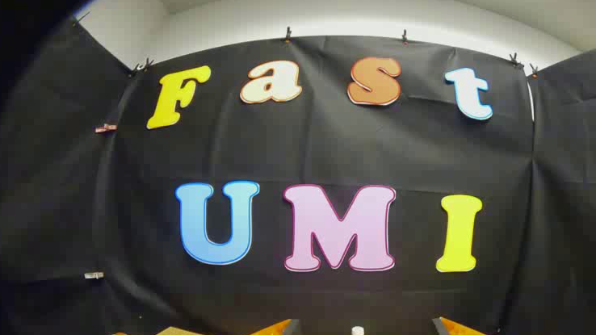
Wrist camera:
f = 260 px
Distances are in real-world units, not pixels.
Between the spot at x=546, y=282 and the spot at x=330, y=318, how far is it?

About 31.2 in

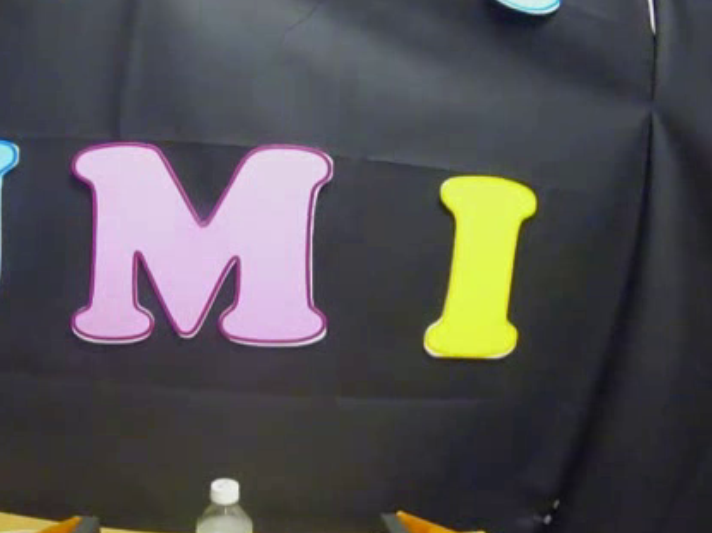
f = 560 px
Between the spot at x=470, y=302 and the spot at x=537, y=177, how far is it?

About 9.6 in

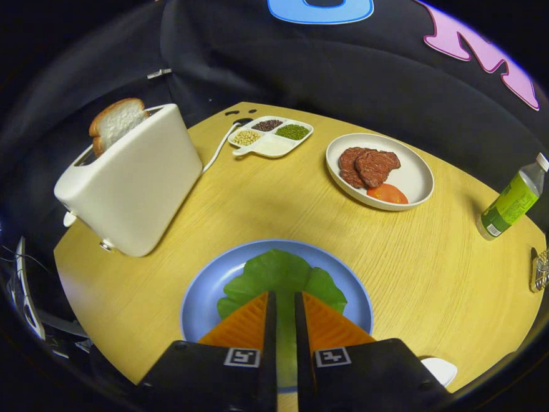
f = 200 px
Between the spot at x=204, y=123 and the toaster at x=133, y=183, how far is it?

About 16.4 in

